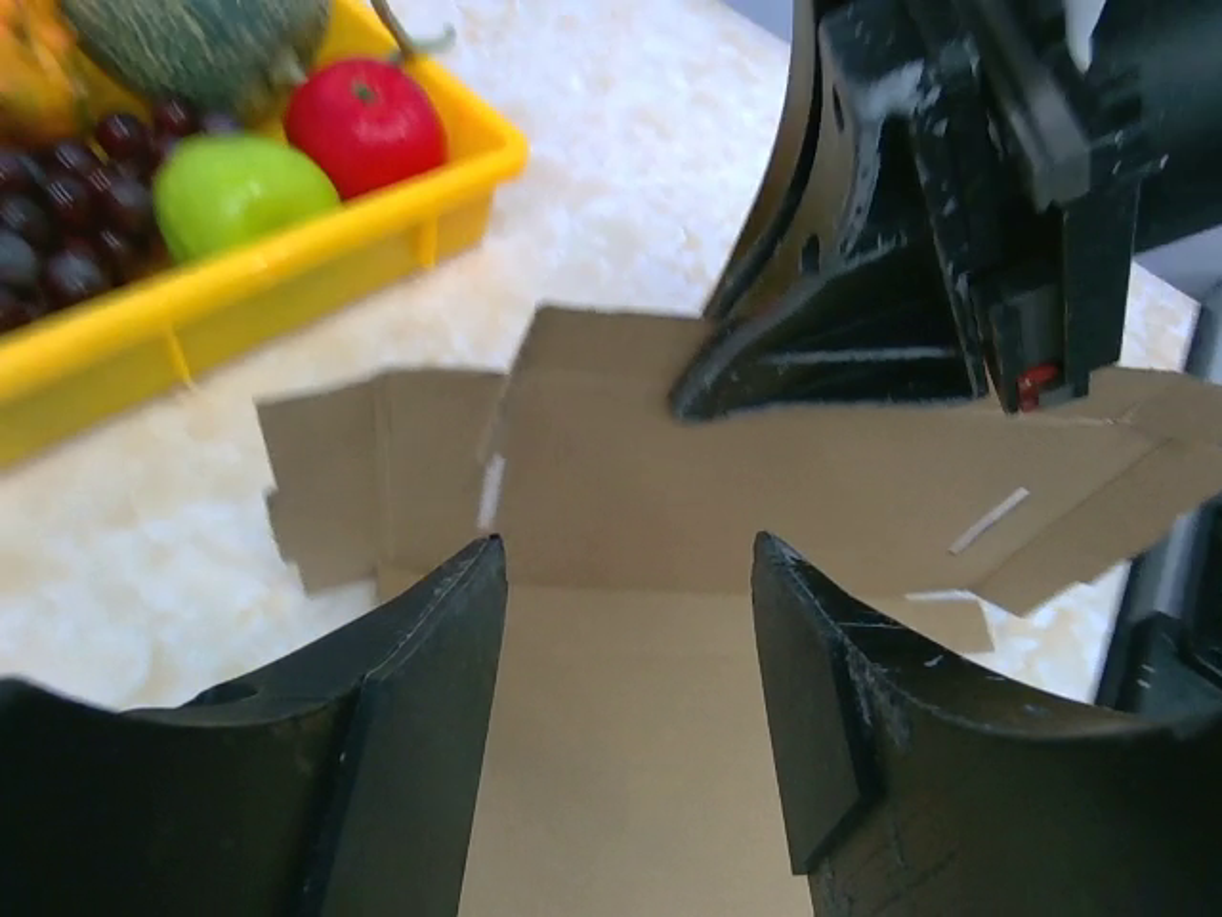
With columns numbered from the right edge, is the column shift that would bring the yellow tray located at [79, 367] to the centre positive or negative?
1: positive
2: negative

2

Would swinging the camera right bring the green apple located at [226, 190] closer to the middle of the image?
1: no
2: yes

1

